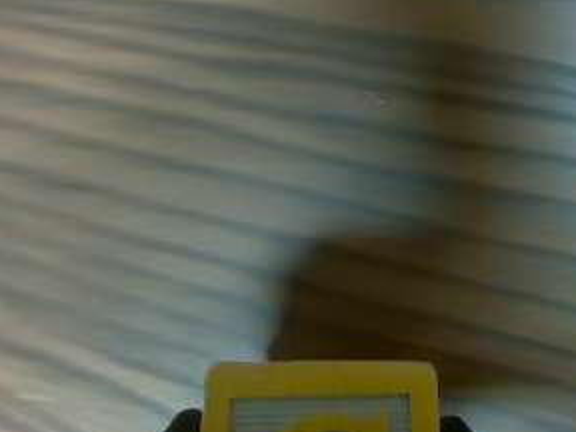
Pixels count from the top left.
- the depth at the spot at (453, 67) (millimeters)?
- 97 millimeters
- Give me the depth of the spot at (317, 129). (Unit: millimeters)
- 105 millimeters
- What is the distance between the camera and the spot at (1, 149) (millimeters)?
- 123 millimeters
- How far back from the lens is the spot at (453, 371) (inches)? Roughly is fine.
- 4 inches
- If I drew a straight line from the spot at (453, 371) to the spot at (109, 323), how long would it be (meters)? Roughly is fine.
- 0.06 meters
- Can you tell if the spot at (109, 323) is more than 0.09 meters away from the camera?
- Yes
